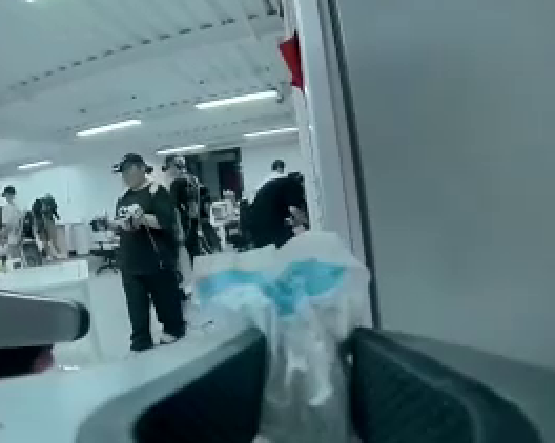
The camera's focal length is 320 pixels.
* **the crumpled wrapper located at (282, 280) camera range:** 11.2cm
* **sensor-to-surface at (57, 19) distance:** 220.9cm
